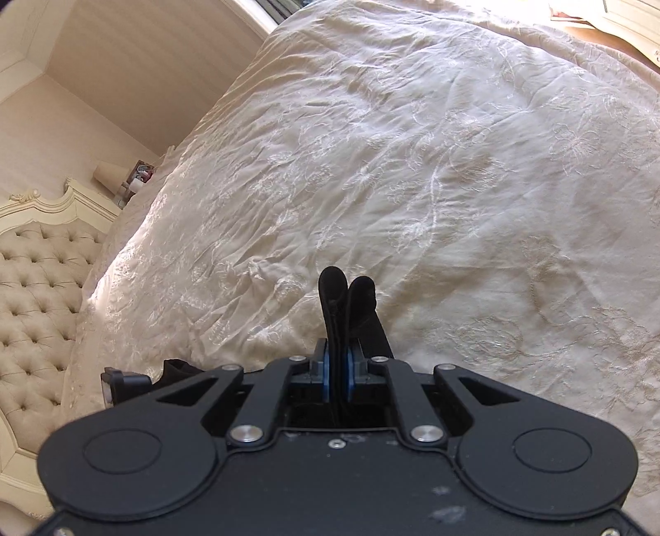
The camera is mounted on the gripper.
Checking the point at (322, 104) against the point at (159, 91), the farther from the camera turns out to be the point at (159, 91).
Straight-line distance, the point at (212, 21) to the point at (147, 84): 2.3 ft.
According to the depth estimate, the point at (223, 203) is 2.1 ft from the camera.
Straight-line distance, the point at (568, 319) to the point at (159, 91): 8.4 ft.
